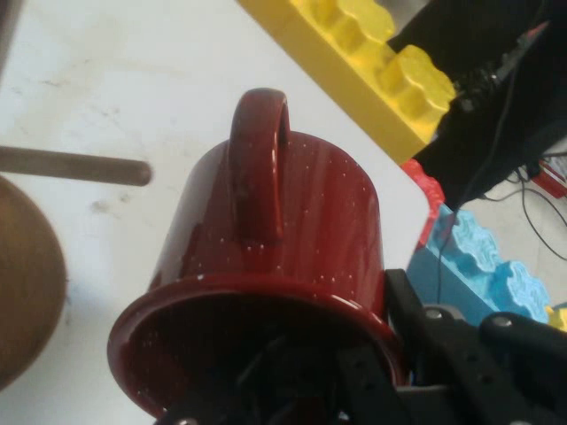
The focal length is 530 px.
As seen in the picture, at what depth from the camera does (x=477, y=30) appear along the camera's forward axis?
3.180 feet

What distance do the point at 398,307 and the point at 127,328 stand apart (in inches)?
2.93

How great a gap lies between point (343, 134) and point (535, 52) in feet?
1.611

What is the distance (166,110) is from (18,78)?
11.0cm

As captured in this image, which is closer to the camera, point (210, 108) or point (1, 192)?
point (1, 192)

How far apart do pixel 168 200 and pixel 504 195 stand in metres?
1.403

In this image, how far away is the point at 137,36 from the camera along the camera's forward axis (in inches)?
18.29

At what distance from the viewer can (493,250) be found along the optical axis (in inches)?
37.10

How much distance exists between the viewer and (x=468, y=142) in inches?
36.70

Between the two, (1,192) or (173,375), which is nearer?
(173,375)

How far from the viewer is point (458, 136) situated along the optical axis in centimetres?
94.5

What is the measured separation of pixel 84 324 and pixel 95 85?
0.189 m

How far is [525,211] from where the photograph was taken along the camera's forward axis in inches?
62.93

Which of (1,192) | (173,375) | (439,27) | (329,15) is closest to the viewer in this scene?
(173,375)

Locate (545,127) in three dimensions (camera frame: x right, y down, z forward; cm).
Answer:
(42.1, -13.7, 87.2)

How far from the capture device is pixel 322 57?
900 millimetres

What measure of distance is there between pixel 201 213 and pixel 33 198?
0.228 m

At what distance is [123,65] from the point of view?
43.9cm

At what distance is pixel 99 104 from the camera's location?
406 millimetres

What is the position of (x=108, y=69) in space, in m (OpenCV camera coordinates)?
(-0.139, -0.113, 0.428)

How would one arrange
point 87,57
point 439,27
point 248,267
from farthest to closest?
point 439,27 > point 87,57 > point 248,267

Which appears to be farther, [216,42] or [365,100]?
[365,100]

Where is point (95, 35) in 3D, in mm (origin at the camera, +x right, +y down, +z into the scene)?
(-152, -143, 437)
